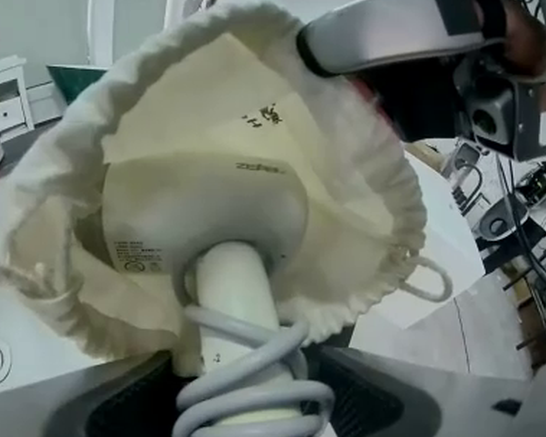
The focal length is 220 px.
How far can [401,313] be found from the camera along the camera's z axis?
1.067 meters

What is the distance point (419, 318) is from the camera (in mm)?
1009

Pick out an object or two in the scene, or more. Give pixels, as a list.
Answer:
- hair dryer [216, 228]
- cream drawstring bag [216, 98]

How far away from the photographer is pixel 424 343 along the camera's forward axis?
1.048 meters

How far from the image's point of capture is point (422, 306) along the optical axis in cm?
98.8

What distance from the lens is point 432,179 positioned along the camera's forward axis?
156.6 cm

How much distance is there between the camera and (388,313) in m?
1.106

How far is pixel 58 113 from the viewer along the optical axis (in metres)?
1.554
